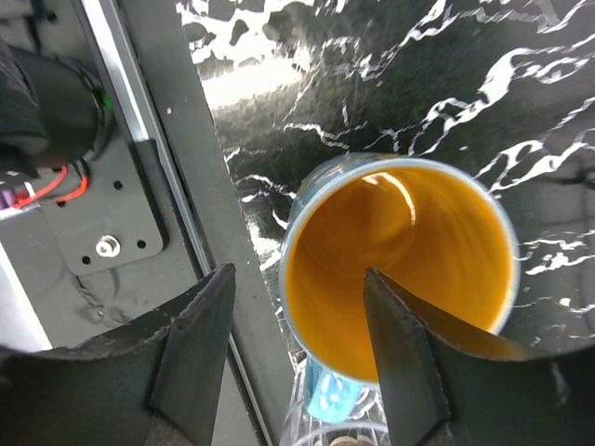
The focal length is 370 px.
**what is distance of the point at x=157, y=114 to the camera
I need it in centimetres. Roughly is fine. Answer in JSON.**
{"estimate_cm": 23}

**what is distance between the point at x=157, y=114 and the point at x=10, y=239
I need it in centimetres. Roughly is fine. Answer in JSON.**
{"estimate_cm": 13}

**I'm wondering how far the point at x=131, y=77 is from the point at x=341, y=231. I need it in centimetres. Roughly is fine. Answer in JSON.**
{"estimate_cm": 16}

